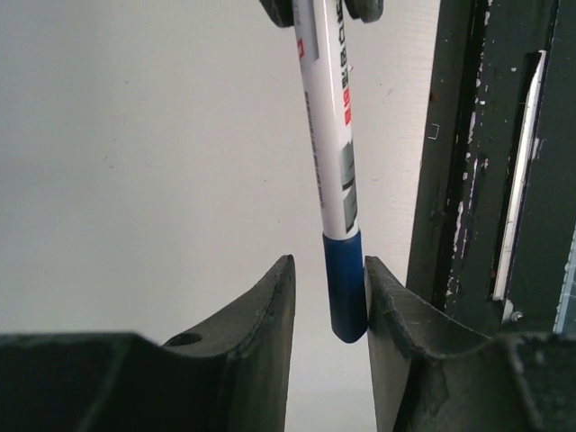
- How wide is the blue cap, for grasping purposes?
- 1.1 cm
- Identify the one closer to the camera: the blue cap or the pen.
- The pen
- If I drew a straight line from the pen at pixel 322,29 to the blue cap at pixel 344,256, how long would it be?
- 5.7 cm
